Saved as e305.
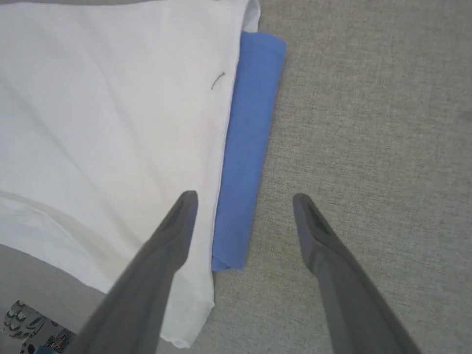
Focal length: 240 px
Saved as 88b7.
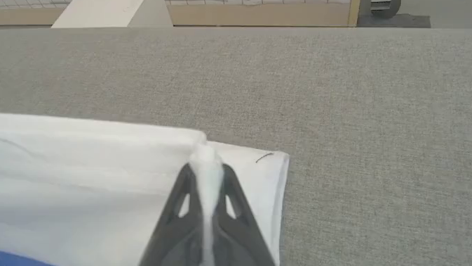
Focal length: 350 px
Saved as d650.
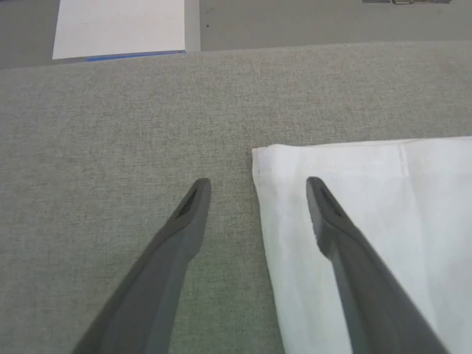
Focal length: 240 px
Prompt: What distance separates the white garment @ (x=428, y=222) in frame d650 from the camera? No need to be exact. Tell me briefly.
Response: Roughly 12 centimetres.

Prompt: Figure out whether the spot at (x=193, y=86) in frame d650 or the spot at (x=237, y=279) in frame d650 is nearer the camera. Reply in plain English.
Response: The spot at (x=237, y=279) in frame d650, by the look of it.

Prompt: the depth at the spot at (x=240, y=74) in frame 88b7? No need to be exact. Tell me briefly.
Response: 29 centimetres, roughly.

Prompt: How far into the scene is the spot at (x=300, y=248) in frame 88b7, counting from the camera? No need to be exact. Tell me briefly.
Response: About 19 centimetres.

